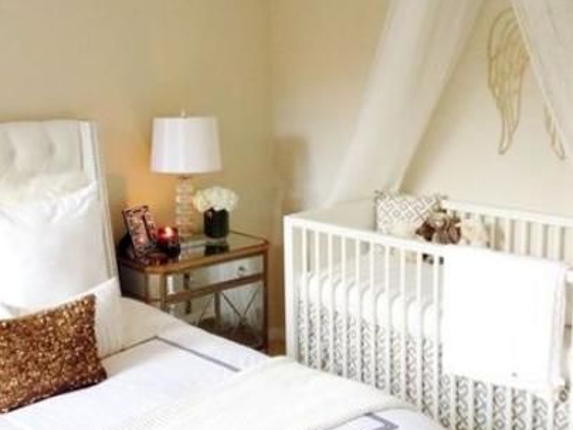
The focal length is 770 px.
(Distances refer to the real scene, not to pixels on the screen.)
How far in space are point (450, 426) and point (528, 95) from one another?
144 cm

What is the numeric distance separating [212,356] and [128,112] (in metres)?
1.51

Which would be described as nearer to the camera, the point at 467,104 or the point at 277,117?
the point at 467,104

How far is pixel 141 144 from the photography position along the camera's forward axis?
3.78m

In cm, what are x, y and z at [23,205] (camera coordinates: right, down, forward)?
(-99, -4, 286)

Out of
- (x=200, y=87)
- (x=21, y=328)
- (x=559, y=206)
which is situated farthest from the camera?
(x=200, y=87)

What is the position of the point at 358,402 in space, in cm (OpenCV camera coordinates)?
(20, 53, 222)

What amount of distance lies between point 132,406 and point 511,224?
1.92 m

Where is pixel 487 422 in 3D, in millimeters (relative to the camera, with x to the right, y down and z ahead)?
(715, 739, 2797)

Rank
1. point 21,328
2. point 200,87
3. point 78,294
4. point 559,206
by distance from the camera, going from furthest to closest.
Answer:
point 200,87
point 559,206
point 78,294
point 21,328

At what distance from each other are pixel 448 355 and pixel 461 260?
35 centimetres

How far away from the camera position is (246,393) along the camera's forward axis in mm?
2297

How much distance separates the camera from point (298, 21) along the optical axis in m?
4.22

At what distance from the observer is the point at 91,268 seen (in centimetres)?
292

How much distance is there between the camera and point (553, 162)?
3.32 meters

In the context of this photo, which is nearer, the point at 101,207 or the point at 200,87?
the point at 101,207

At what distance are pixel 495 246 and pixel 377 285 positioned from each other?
2.14ft

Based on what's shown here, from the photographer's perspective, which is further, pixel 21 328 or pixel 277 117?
pixel 277 117

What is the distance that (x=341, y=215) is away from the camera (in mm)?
3603

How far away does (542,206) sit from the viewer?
11.1 feet

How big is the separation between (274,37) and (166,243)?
1.45m

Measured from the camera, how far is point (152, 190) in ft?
12.7

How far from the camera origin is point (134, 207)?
376 centimetres
